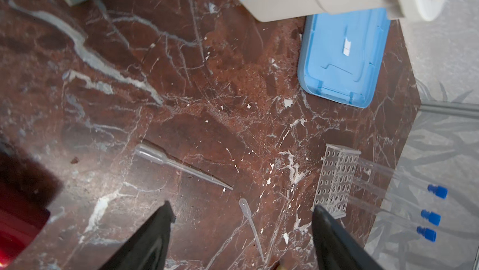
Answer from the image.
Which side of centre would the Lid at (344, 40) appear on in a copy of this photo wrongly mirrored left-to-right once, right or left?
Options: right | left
left

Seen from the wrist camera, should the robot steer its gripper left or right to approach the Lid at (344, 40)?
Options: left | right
right

